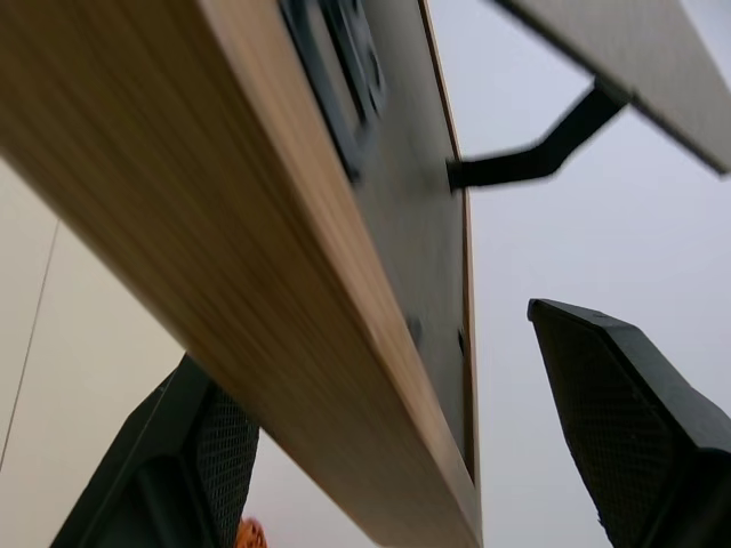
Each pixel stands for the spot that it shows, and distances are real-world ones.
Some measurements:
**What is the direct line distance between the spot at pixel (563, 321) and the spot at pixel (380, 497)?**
around 1.9in

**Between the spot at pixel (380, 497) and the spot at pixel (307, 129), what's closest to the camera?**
the spot at pixel (307, 129)

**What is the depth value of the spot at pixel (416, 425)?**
around 2.5in

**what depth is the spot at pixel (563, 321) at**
around 3.5in

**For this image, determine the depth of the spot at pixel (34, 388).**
around 11.2in

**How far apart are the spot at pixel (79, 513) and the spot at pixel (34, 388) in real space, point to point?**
around 11.4in

